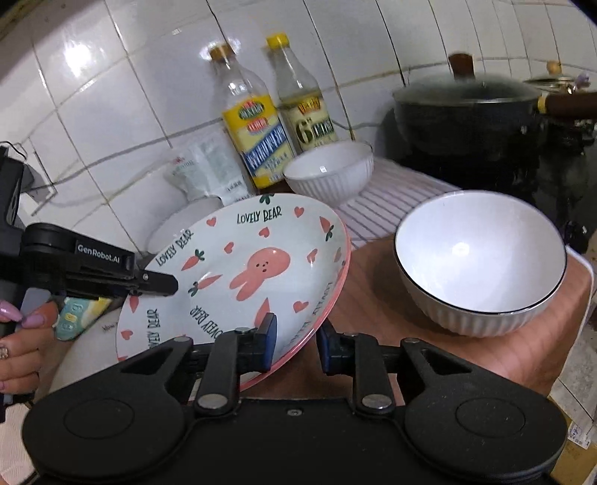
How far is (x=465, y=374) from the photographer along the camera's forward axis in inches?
2.39

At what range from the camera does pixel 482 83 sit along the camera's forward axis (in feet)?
0.852

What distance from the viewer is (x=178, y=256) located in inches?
9.43

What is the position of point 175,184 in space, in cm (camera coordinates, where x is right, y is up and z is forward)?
(-19.7, 12.9, 42.6)

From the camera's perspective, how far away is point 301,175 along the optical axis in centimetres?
38.4

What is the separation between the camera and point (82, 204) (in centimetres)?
38.9

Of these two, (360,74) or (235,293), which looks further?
(360,74)

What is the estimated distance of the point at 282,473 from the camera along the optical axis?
38mm

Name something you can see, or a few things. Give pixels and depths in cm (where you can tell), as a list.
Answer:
- small bowl (330, 172)
- tilted pink-rimmed bunny-print ceramic plate (239, 269): 22.1 cm
- brown board (373, 310): 20.9 cm
- white bowl (481, 261): 18.2 cm

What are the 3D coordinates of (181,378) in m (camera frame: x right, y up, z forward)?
(-0.034, -0.036, 0.074)

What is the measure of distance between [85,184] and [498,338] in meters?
0.592

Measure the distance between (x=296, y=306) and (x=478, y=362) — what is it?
0.421ft

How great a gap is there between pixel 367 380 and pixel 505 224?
191 millimetres

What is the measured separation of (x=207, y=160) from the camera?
1.363 feet

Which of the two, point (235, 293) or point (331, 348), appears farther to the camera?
point (235, 293)

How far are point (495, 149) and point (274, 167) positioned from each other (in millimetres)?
333

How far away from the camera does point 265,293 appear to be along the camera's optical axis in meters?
0.192

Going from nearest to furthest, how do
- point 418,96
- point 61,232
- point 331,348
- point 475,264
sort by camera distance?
point 331,348, point 61,232, point 475,264, point 418,96
